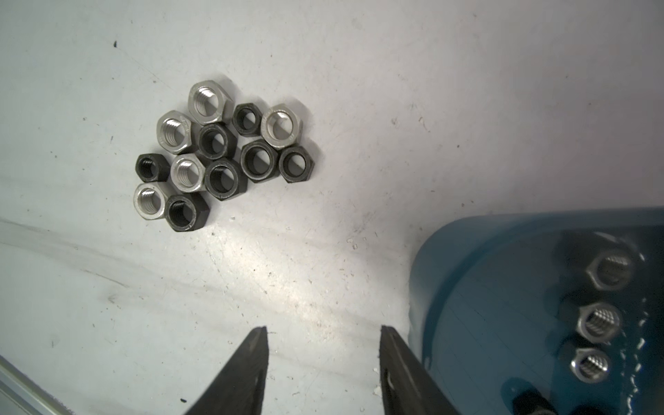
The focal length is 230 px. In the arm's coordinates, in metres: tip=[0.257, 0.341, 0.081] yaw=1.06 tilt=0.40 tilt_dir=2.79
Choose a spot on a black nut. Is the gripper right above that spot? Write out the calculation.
Black nut: at (187, 209)
Where the gripper would land: (334, 279)
Gap right in the picture ≈ -0.102 m
Gap up in the picture ≈ 0.045 m
Picture right, in the arm's axes = (cos(yaw), sin(yaw)) = (cos(1.06), sin(1.06)) = (0.489, 0.872)
Picture up, in the arm's axes = (-sin(yaw), cos(yaw)) = (-0.872, 0.489)
Move = gap right · picture right + gap up · picture up = -0.102 · (0.489, 0.872) + 0.045 · (-0.872, 0.489) = (-0.089, -0.067) m
New position = tip + move = (0.257, 0.341) + (-0.089, -0.067) = (0.168, 0.274) m
Length of the move = √((-0.089)² + (-0.067)²) = 0.111 m
Lined up (within 0.02 m)? 0.111 ≥ 0.02, so no
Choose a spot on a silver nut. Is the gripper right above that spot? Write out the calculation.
Silver nut: at (174, 124)
Where the gripper would land: (334, 279)
Gap right in the picture ≈ -0.106 m
Gap up in the picture ≈ 0.098 m
Picture right, in the arm's axes = (cos(yaw), sin(yaw)) = (cos(1.06), sin(1.06)) = (0.489, 0.872)
Picture up, in the arm's axes = (-sin(yaw), cos(yaw)) = (-0.872, 0.489)
Move = gap right · picture right + gap up · picture up = -0.106 · (0.489, 0.872) + 0.098 · (-0.872, 0.489) = (-0.137, -0.045) m
New position = tip + move = (0.257, 0.341) + (-0.137, -0.045) = (0.120, 0.296) m
Length of the move = √((-0.137)² + (-0.045)²) = 0.144 m
Lined up (within 0.02 m)? 0.144 ≥ 0.02, so no
